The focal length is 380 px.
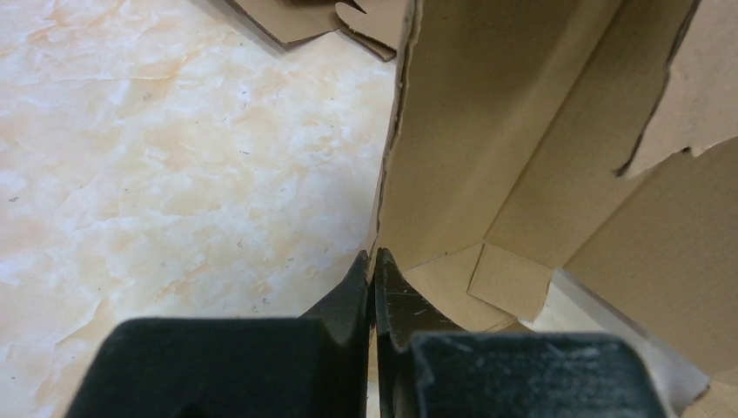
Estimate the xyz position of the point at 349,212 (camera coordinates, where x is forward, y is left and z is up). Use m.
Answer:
(0.249, 0.017, -0.003)

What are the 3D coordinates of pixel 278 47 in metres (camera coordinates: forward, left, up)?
(0.313, 0.081, 0.135)

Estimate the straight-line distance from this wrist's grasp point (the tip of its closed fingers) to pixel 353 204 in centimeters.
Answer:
10.7

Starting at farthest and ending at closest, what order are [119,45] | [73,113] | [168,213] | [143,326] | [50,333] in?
1. [119,45]
2. [73,113]
3. [168,213]
4. [50,333]
5. [143,326]

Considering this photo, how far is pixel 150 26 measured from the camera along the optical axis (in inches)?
11.77

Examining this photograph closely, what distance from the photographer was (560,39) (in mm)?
137

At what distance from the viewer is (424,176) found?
6.03 inches

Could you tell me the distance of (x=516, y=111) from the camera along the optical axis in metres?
0.154

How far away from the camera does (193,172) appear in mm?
242

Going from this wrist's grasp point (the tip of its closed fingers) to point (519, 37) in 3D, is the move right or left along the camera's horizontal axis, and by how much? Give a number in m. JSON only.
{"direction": "right", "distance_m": 0.049}

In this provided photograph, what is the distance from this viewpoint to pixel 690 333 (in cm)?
19.6

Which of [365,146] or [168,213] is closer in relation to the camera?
[168,213]

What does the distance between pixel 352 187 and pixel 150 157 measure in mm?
132

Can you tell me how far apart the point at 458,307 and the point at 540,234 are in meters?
0.064

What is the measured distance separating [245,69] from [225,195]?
11.6 centimetres

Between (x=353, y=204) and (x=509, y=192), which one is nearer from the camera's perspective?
(x=509, y=192)

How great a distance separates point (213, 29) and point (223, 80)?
0.060 meters

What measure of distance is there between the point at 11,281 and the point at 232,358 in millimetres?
238

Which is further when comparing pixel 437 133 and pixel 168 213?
pixel 168 213

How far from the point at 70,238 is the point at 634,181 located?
11.65 inches

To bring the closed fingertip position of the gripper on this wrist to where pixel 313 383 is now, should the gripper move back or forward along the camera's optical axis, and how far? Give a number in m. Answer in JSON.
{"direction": "back", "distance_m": 0.116}

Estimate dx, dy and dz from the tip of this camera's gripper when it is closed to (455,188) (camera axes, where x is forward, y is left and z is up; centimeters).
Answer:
(2.5, -3.7, 2.9)

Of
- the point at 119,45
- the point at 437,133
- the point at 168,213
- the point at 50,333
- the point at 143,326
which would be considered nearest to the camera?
the point at 143,326

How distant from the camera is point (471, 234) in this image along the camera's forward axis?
0.729 ft

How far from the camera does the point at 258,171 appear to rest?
0.252 meters

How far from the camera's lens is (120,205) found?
22.2 cm

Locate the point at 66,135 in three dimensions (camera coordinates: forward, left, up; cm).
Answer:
(23.9, 19.8, 4.7)
